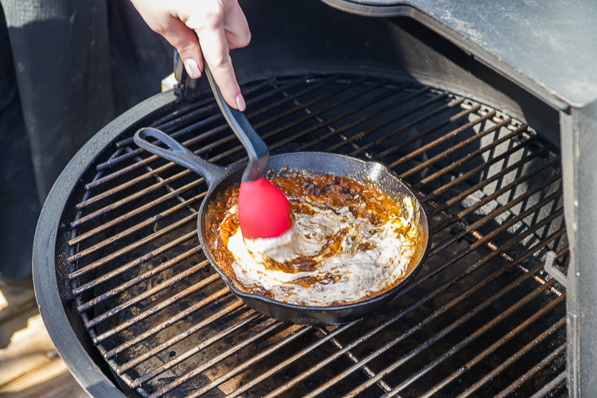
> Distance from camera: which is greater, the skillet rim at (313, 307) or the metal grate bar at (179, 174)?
The metal grate bar
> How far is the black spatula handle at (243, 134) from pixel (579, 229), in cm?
36cm
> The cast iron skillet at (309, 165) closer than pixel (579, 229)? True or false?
False
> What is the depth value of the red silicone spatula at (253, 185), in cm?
83cm
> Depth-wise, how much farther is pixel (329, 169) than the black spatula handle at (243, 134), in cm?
13cm
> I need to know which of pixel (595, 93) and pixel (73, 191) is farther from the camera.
Pixel (73, 191)
